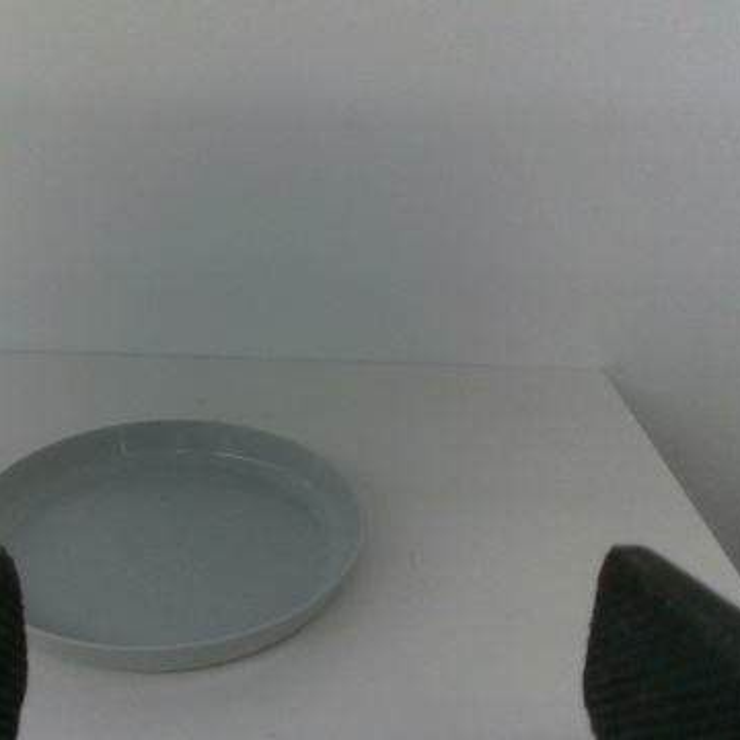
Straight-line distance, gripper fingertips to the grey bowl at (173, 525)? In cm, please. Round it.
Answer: 35
